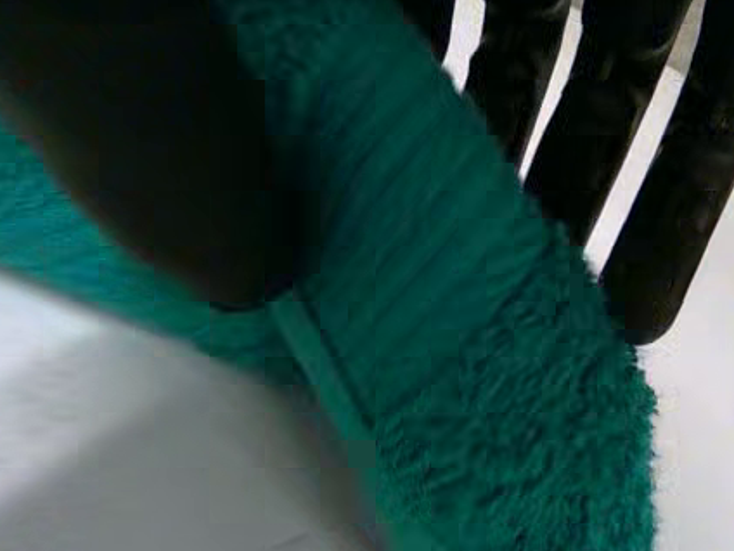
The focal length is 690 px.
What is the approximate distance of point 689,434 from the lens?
0.547 ft

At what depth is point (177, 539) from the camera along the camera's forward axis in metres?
0.102

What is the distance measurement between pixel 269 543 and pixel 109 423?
0.033 meters

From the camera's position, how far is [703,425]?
172 millimetres

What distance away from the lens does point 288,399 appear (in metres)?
0.130

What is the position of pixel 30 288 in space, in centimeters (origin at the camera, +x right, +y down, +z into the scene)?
(-6.2, 0.3, 13.1)

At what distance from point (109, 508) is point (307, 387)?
0.043 metres

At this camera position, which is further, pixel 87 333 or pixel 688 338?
pixel 688 338

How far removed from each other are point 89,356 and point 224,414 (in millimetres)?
25

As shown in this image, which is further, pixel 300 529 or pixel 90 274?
pixel 90 274

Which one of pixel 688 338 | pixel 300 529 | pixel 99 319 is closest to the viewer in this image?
pixel 300 529

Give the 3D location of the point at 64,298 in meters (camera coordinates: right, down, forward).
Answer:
(-0.056, 0.005, 0.131)

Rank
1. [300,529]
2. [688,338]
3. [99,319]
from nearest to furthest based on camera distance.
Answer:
[300,529] → [99,319] → [688,338]

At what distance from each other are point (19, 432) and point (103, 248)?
3.7 cm

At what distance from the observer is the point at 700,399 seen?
0.180m

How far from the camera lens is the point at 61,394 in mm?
115

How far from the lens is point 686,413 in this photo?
17.3cm

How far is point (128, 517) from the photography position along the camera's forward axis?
0.102 metres

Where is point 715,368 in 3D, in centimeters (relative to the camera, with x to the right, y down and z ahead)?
(10.5, 2.8, 19.6)

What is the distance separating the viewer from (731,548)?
0.139 metres

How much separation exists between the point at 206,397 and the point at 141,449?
1.6cm

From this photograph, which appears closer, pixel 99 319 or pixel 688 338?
pixel 99 319

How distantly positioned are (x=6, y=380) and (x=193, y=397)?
29 mm
